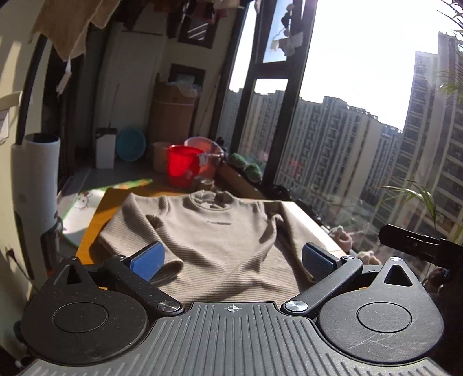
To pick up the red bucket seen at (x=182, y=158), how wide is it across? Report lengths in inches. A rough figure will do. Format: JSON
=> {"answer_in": 11}
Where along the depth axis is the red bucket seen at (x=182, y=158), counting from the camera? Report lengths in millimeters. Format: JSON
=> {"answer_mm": 1790}
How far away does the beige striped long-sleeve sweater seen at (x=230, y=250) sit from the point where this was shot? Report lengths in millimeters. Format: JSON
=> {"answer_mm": 421}
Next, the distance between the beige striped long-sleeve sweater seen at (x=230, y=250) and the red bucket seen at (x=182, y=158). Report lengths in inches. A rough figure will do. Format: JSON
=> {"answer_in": 59}
